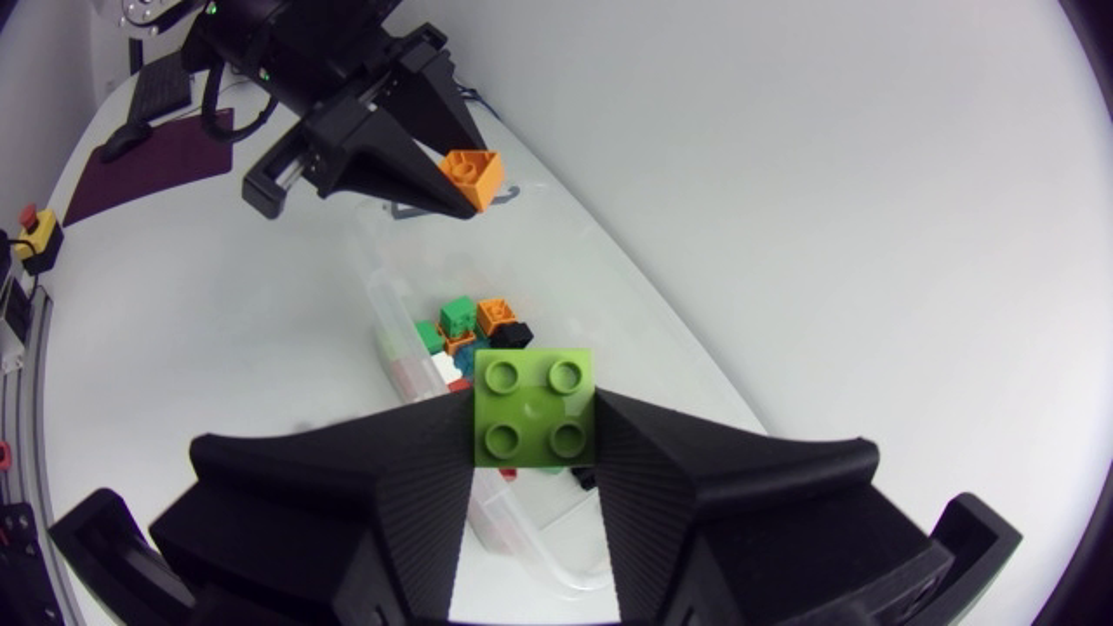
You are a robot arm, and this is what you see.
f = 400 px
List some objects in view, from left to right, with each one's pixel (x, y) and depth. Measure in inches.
1. green toy brick: [426, 331]; 14.7 in
2. green toy brick: [458, 317]; 14.7 in
3. blue toy brick: [465, 359]; 14.7 in
4. black toy brick: [513, 334]; 15.0 in
5. green toy brick: [533, 407]; 3.7 in
6. clear plastic bin: [546, 520]; 12.7 in

